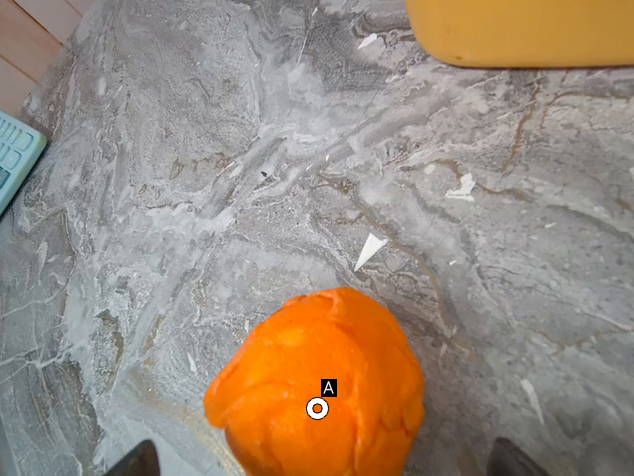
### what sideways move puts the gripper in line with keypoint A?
0.3 cm to the left.

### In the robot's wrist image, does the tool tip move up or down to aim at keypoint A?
Up.

